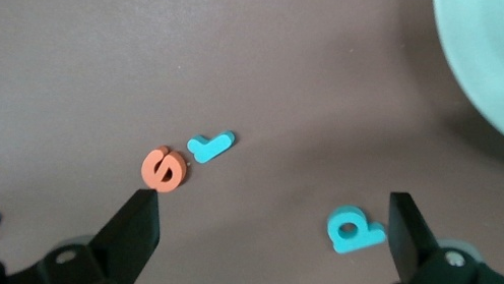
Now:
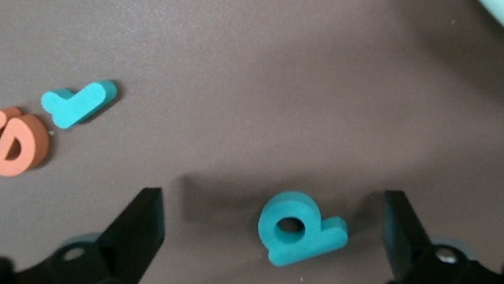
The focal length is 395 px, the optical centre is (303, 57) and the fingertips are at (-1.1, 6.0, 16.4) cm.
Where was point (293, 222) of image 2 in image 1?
[350, 226]
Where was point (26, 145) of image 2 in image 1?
[176, 172]
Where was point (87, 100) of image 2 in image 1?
[219, 145]
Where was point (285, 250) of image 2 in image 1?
[344, 243]
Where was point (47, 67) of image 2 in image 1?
[188, 121]
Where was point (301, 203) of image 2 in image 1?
[355, 213]
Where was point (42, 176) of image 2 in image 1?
[184, 192]
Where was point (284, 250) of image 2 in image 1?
[343, 243]
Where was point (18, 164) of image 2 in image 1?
[170, 184]
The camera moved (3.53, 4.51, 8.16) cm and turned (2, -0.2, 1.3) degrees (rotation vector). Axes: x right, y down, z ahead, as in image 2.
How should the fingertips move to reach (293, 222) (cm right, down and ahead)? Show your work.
In image 1: (350, 226)
Lens distortion: small
Without the rotation = (350, 226) rotated by (-2, 0.2, -1.3) degrees = (356, 241)
Disparity in x = 356 - 293 = 63 px
Pixels from centre = 356 - 303 = 53 px
Depth = (focal length * move right - pixels from centre * move ahead) / disparity = (395 * 3.53 - 53 * 8.16) / 63 = (1394.35 - 432.48) / 63 = 961.87 / 63 = 15.3 cm
Right of the camera = (x - centre x) * depth / focal length = (293 - 303) * 15.3 / 395 = -0.4 cm
Down from the camera = (y - centre y) * depth / focal length = (222 - 57) * 15.3 / 395 = 6.4 cm
Offset = (right, down, depth) - fingertips = (-0.4, 6.4, 15.3) - (-1.1, 6.0, 16.4) = (0.7, 0.4, -1.1) cm
If I closed now, would that point be between the fingertips? yes
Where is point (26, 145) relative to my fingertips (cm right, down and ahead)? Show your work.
In image 1: (176, 172)
Lens distortion: small
Without the rotation = (176, 172) rotated by (-2, 0.2, -1.3) degrees = (179, 190)
Disparity in x = 179 - 26 = 153 px
Pixels from centre = 179 - 303 = -124 px
Depth = (focal length * move right - pixels from centre * move ahead) / disparity = (395 * 3.53 - (-124) * 8.16) / 153 = (1394.35 - (-1011.84)) / 153 = 2406.19 / 153 = 15.7 cm
Right of the camera = (x - centre x) * depth / focal length = (26 - 303) * 15.7 / 395 = -11.0 cm
Down from the camera = (y - centre y) * depth / focal length = (145 - 57) * 15.7 / 395 = 3.5 cm
Offset = (right, down, depth) - fingertips = (-11.0, 3.5, 15.7) - (-1.1, 6.0, 16.4) = (-9.9, -2.5, -0.7) cm
If I closed now, would that point be between the fingertips? no
